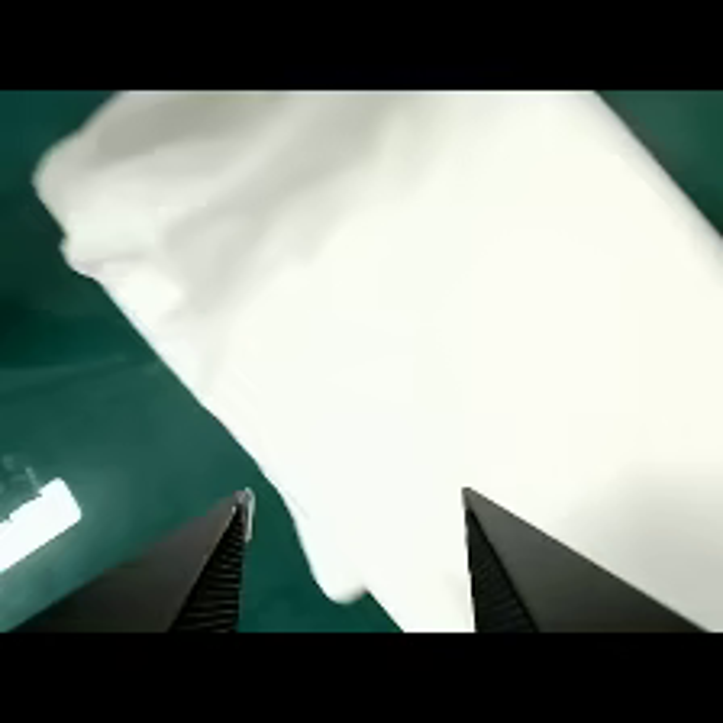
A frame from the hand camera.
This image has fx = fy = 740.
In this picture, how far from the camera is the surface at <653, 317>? 278 millimeters
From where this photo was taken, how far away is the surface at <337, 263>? 322 millimeters
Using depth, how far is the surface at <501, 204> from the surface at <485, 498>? 171 millimeters
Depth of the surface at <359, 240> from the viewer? 318 millimeters
